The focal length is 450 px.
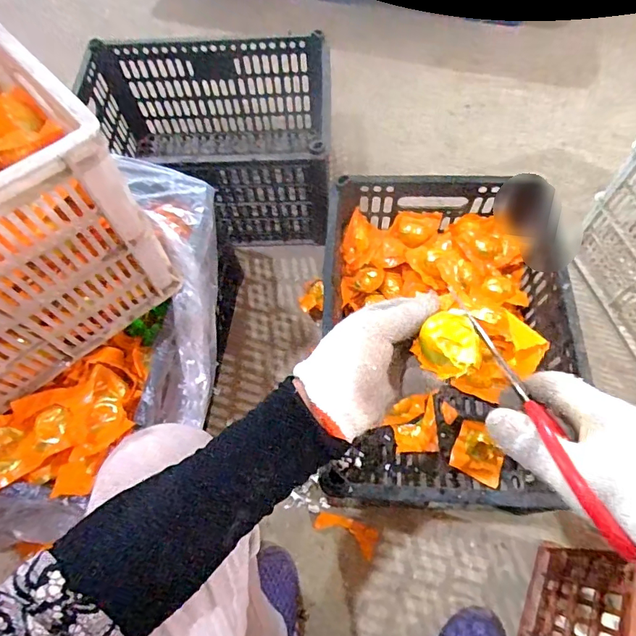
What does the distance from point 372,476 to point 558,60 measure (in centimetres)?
100.7

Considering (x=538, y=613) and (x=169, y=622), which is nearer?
(x=169, y=622)

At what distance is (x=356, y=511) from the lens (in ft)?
2.193

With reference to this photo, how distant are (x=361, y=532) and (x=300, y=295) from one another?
41.6cm

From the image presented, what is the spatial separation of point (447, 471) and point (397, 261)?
0.334 m

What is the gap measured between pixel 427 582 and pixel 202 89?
96.2 centimetres

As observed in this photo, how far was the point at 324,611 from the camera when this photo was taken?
2.066ft

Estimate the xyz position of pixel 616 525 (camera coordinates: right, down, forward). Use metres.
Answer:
(0.154, 0.107, 0.233)

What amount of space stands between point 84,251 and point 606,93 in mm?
1148

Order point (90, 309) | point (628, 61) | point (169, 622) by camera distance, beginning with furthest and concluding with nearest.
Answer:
point (628, 61)
point (90, 309)
point (169, 622)

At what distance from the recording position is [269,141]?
39.85 inches

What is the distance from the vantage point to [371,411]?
0.320m

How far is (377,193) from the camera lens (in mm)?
689

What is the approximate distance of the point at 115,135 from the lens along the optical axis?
0.905m

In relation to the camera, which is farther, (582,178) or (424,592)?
(582,178)

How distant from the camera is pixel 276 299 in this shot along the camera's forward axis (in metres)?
0.848

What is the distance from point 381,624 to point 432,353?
499 mm

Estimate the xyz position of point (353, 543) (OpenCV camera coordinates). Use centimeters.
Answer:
(5.2, 32.9, 65.6)

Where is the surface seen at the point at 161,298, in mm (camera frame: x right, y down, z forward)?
(-204, -26, 586)

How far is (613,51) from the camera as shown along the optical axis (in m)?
1.051

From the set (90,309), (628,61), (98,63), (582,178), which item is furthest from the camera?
(628,61)

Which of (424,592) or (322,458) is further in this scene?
(424,592)

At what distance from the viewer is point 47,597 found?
0.253 metres
